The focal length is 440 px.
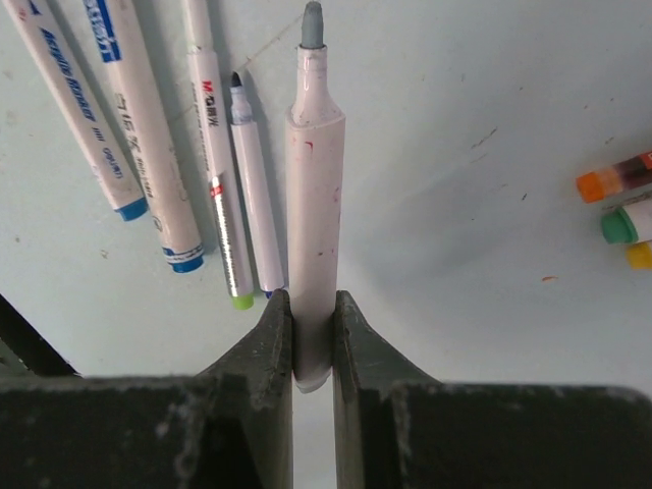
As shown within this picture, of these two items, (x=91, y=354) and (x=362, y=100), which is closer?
(x=362, y=100)

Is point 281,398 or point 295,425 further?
point 295,425

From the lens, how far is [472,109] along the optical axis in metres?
0.144

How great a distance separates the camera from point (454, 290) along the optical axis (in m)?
0.174

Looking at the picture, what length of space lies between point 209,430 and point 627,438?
1.37 inches

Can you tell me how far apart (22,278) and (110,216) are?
67 millimetres

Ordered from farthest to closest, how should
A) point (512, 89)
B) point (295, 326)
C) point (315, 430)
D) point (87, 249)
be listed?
point (315, 430) → point (87, 249) → point (512, 89) → point (295, 326)

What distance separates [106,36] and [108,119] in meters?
0.035

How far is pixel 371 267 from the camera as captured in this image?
17.6 centimetres

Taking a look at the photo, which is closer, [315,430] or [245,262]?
[245,262]

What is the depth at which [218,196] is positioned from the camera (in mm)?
162

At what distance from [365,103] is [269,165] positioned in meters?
0.042

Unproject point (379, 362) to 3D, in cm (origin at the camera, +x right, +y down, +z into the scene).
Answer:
(1.0, 2.3, 8.5)

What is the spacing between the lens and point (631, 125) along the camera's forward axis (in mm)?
139

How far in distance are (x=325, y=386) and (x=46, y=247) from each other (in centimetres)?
14.5

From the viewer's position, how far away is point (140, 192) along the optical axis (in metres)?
0.174

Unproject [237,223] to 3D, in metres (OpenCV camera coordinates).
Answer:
(-0.034, -0.008, 0.169)

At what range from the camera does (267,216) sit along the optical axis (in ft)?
0.547

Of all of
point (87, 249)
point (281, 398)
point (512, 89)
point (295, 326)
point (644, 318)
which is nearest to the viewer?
point (281, 398)

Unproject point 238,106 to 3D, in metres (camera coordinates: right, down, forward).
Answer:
(-0.030, -0.047, 0.150)

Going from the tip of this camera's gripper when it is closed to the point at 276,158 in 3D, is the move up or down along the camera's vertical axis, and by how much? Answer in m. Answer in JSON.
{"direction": "up", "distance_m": 0.050}

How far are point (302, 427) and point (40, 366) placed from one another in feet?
0.484

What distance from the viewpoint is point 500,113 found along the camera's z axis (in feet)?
0.469

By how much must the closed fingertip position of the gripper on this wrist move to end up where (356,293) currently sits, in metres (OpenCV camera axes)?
(0.016, 0.002, 0.033)

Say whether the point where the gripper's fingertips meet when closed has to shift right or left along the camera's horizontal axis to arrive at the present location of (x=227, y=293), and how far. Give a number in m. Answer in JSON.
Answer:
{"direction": "left", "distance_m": 0.039}

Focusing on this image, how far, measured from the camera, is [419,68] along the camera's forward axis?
0.141m

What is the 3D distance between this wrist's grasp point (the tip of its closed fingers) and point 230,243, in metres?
0.044
